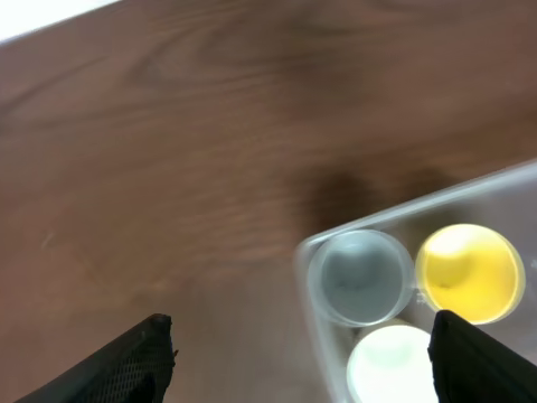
What's the minimum gripper opening that fits around the pale grey cup at 361,262? Tell me briefly. -> Best guess: 3 inches.
what depth is the pale grey cup at 361,262 at
Answer in a sentence. -> The pale grey cup at 361,262 sits about 12 inches away.
